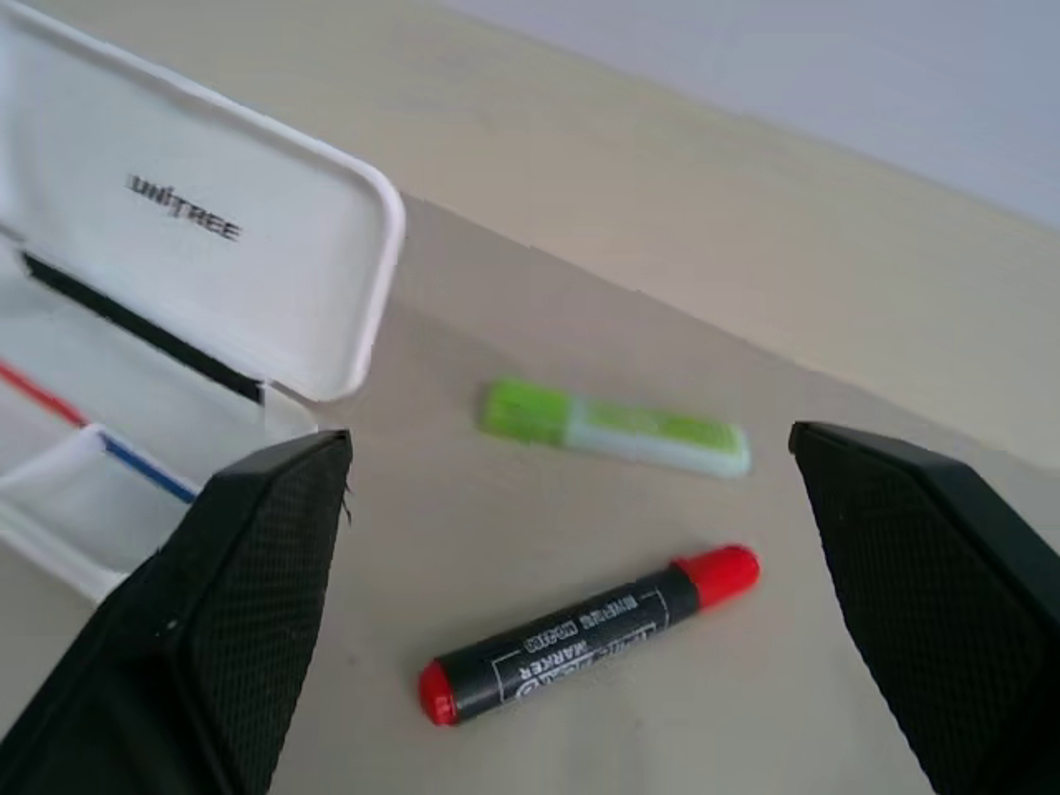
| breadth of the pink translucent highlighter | not in frame |
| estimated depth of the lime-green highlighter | 10.7 inches |
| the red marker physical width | 0.7 inches |
